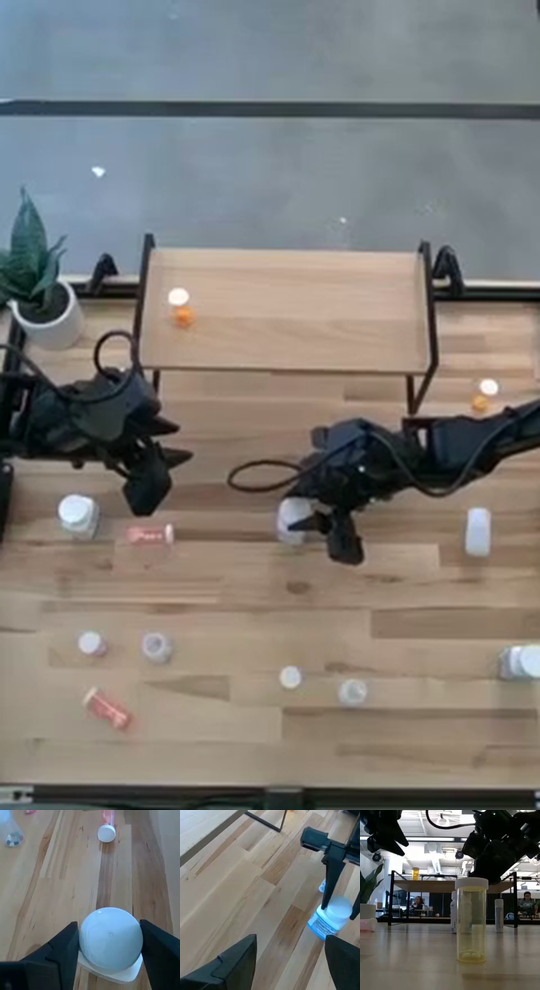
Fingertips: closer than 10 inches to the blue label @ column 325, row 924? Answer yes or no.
yes
